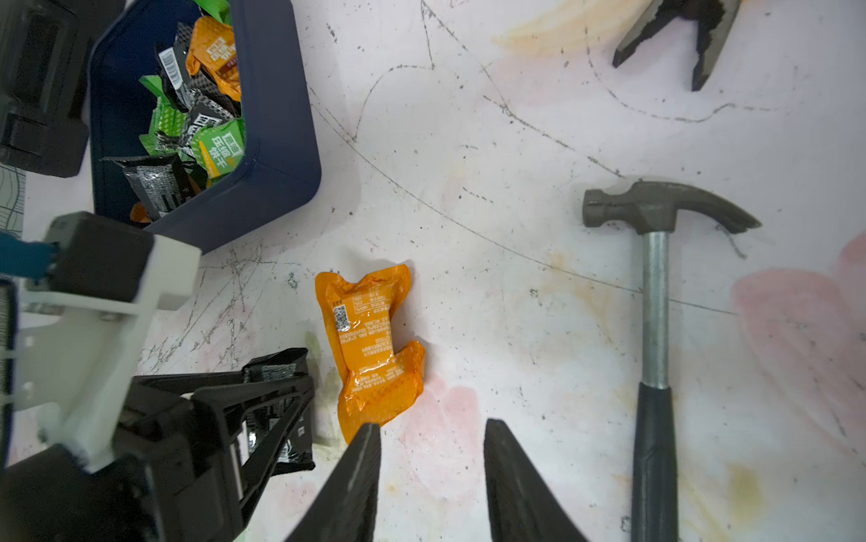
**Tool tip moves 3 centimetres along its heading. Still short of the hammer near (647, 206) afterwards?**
Yes.

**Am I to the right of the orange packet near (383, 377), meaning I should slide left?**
Yes.

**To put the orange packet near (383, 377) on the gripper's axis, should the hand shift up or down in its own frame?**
Down.

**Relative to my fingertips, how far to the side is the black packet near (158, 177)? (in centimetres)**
Left: 20.3 centimetres.

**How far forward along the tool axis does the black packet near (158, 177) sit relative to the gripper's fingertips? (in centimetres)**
Approx. 16.5 centimetres.

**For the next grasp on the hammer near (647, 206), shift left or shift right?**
Right.

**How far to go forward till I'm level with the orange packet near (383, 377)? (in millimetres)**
Approx. 68 millimetres.

